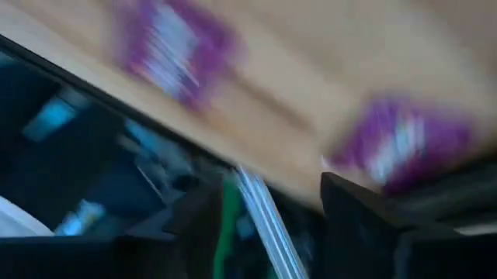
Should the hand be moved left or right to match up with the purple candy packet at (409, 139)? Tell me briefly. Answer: To center on the purple candy packet at (409, 139), the arm must translate right.
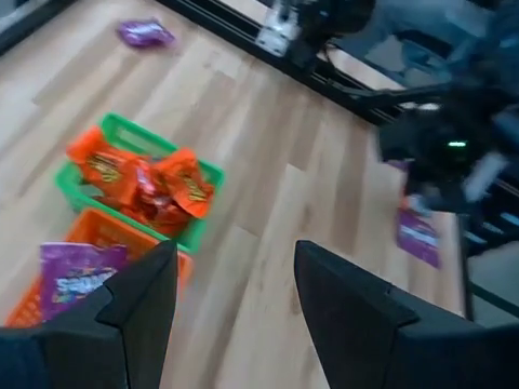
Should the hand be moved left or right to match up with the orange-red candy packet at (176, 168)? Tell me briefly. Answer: To center on the orange-red candy packet at (176, 168), the arm must translate left.
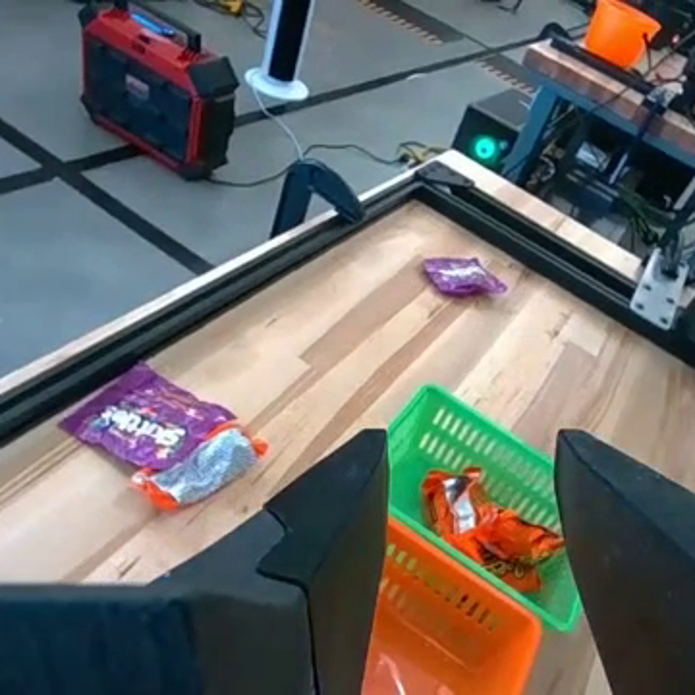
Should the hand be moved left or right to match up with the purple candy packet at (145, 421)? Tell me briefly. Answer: To center on the purple candy packet at (145, 421), the arm must translate left.
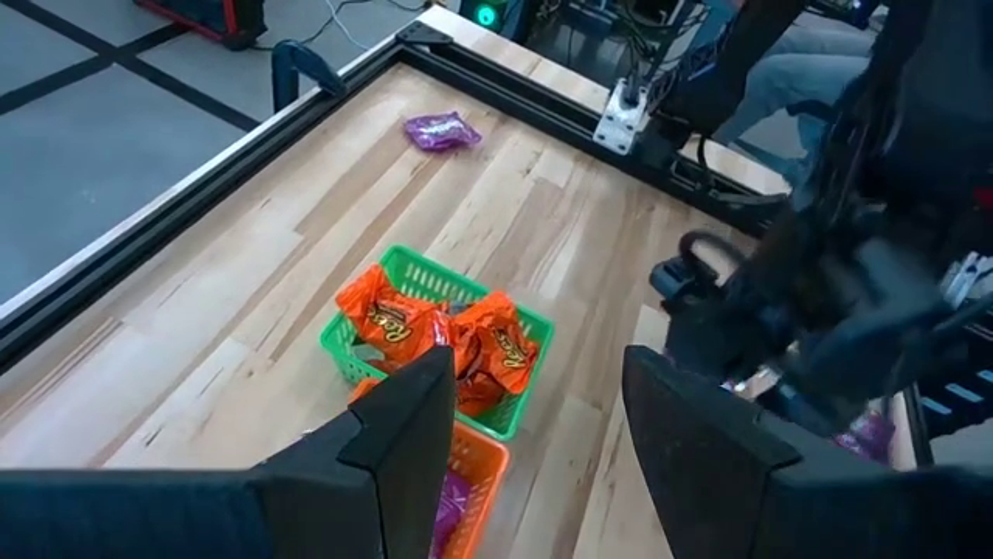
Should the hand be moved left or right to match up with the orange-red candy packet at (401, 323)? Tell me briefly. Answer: To center on the orange-red candy packet at (401, 323), the arm must translate left.
